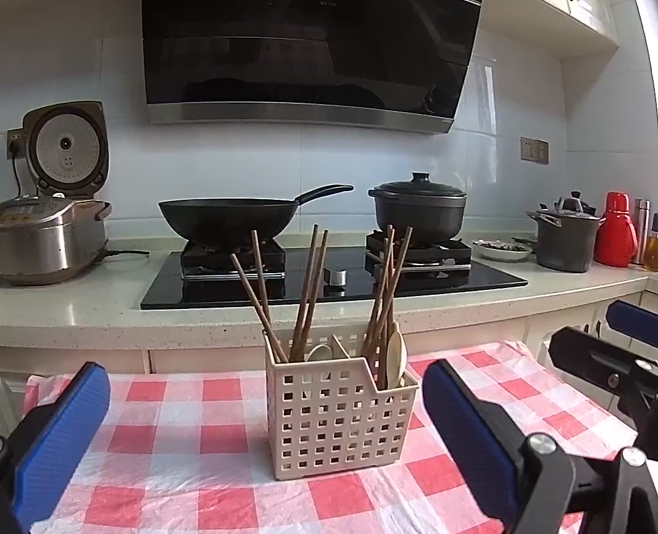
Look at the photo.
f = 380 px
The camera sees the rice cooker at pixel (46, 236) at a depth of 24.1 inches.
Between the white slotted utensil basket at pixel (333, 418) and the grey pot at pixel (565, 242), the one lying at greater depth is the grey pot.
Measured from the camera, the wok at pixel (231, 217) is 27.6 inches away.
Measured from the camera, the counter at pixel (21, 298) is 21.8 inches away.
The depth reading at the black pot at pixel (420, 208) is 32.7 inches.
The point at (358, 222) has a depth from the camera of 47.2 inches.
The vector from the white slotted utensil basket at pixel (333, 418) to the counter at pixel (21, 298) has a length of 24.7 inches.
